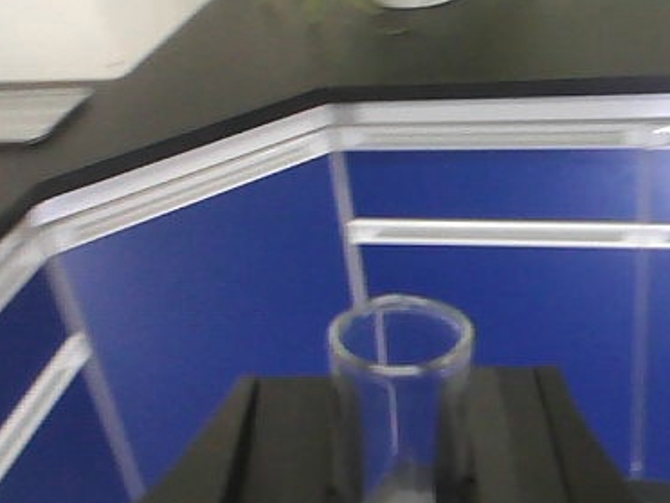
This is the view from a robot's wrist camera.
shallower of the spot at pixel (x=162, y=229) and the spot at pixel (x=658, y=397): The spot at pixel (x=162, y=229)
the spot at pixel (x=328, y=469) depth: 3.8 inches
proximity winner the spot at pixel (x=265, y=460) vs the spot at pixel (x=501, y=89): The spot at pixel (x=265, y=460)
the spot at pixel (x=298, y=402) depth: 4.3 inches
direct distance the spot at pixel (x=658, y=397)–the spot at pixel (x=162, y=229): 28.9 inches
